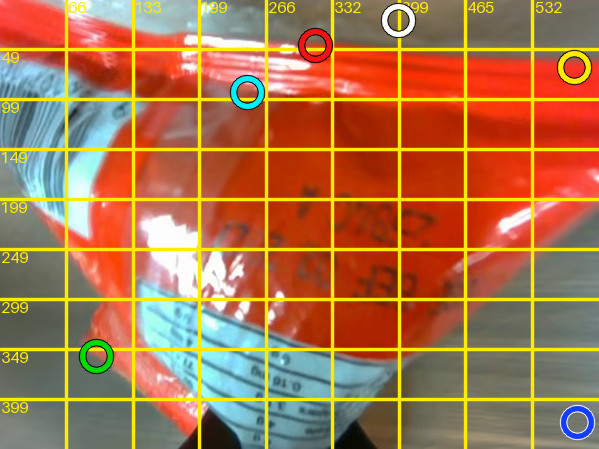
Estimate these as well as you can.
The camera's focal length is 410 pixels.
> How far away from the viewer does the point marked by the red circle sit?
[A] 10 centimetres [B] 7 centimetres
[A]
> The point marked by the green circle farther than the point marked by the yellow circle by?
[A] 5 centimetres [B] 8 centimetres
[B]
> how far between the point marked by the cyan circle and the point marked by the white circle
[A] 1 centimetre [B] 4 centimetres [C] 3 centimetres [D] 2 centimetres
[B]
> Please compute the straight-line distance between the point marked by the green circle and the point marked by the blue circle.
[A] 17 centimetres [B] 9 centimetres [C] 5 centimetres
[A]
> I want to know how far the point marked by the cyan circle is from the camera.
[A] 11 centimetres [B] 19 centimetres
[A]
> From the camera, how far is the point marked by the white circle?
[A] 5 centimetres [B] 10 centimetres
[B]
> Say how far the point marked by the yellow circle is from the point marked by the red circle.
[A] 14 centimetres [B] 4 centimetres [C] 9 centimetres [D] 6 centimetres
[D]
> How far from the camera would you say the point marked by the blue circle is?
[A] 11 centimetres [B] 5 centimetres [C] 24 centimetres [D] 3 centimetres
[A]
